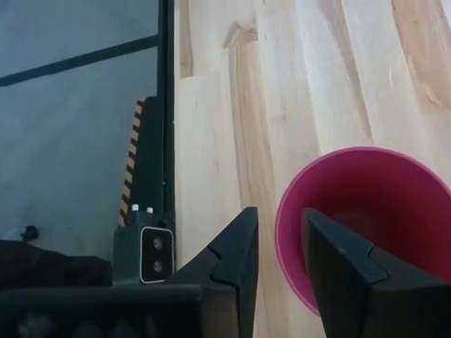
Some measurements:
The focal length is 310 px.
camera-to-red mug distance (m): 0.16
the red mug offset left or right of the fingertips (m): right: 0.05
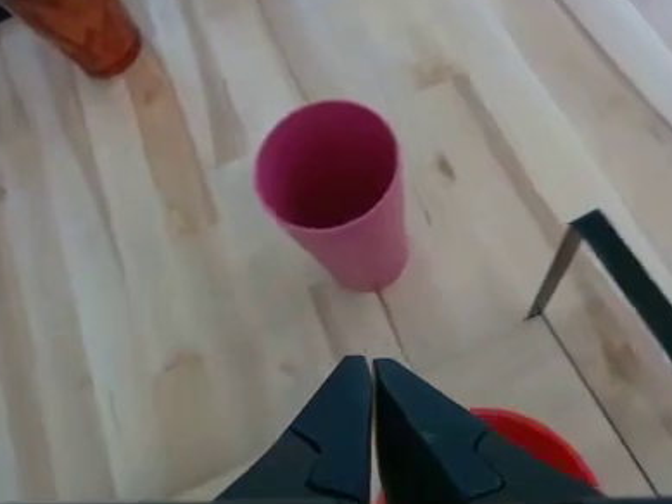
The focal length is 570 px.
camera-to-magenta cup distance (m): 0.35
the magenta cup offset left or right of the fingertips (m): left: 0.01
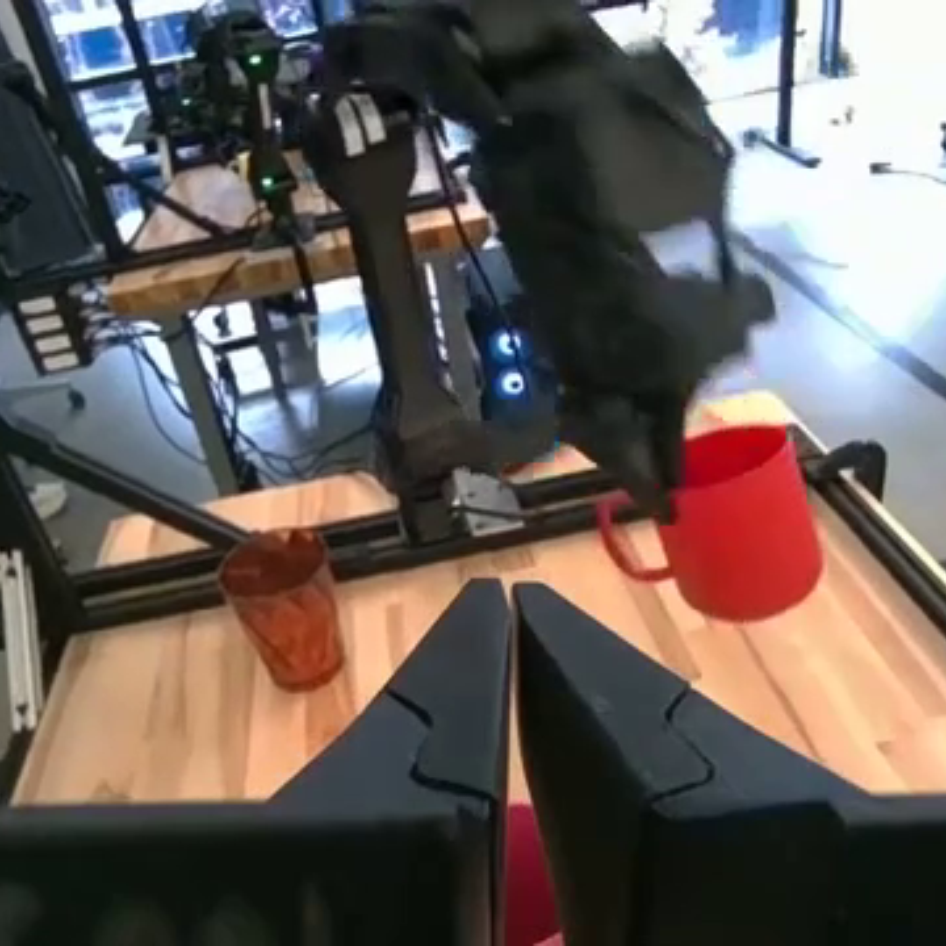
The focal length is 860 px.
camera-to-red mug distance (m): 0.46
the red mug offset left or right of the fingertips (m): right: 0.15
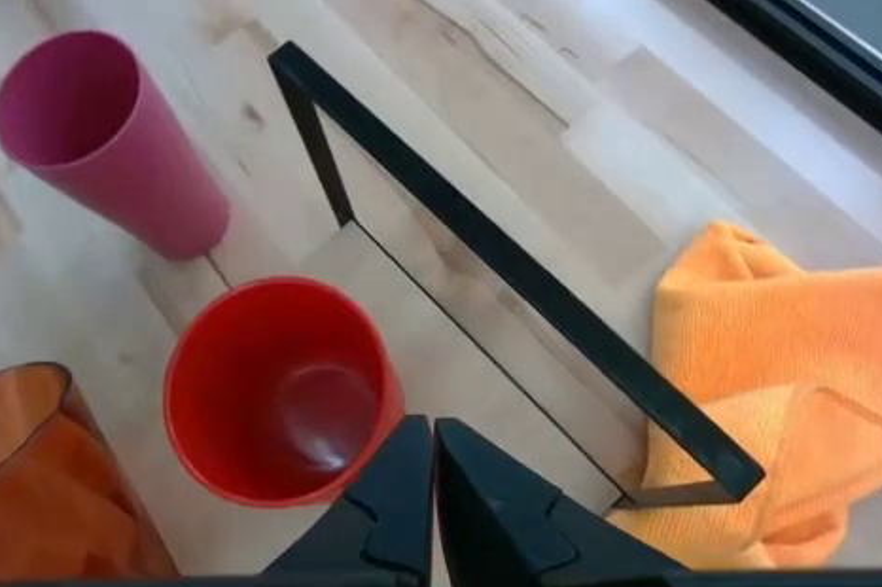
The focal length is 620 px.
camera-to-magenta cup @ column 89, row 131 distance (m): 0.34
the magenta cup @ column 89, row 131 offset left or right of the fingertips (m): left: 0.17
